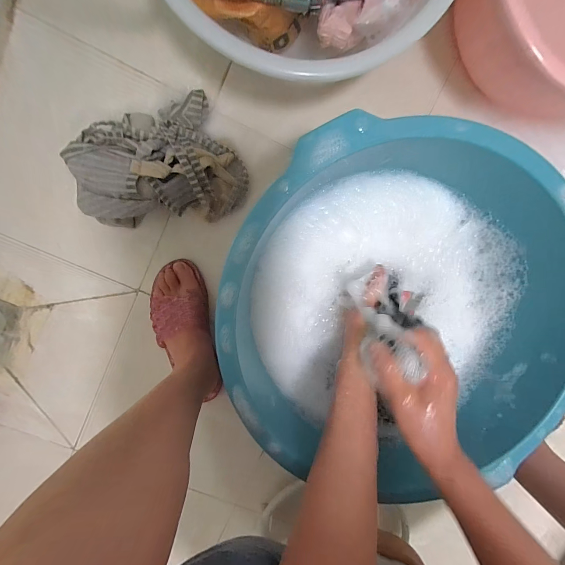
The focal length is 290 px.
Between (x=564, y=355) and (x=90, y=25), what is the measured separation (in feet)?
2.375

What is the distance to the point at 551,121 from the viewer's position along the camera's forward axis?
0.426m

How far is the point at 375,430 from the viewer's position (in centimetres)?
29.4

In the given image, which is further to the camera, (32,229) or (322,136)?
(32,229)

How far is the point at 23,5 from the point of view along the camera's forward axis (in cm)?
38.6

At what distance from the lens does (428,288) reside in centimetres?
42.0

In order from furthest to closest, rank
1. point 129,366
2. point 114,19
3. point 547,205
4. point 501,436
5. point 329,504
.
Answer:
1. point 129,366
2. point 114,19
3. point 501,436
4. point 547,205
5. point 329,504

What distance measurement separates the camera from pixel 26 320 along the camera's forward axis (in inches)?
17.97

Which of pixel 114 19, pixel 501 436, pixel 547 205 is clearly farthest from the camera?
pixel 114 19

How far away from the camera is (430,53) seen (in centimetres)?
41.6

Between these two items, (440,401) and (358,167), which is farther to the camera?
(358,167)

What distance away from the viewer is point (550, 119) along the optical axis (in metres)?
0.425

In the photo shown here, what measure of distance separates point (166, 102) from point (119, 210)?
0.172 metres

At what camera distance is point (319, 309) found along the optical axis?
1.235 feet

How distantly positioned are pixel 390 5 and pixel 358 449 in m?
0.470

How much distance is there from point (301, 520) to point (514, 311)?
0.352 metres

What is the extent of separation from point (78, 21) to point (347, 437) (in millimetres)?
625

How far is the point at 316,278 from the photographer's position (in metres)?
0.368

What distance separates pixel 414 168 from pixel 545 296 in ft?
0.700

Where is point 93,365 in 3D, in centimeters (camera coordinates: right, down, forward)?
(-30.8, 13.6, 47.4)

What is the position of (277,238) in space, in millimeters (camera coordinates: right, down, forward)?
(-6, -52, 348)

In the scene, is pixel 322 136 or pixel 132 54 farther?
pixel 132 54

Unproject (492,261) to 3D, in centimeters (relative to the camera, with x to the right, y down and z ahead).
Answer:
(27.8, -2.8, 38.4)
